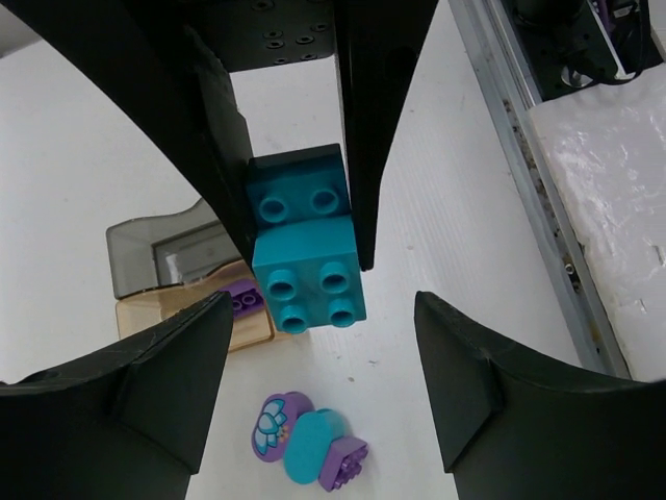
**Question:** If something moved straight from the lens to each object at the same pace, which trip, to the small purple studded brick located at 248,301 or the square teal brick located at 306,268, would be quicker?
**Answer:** The square teal brick

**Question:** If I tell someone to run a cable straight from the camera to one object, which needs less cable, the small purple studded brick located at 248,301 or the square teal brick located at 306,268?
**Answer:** The square teal brick

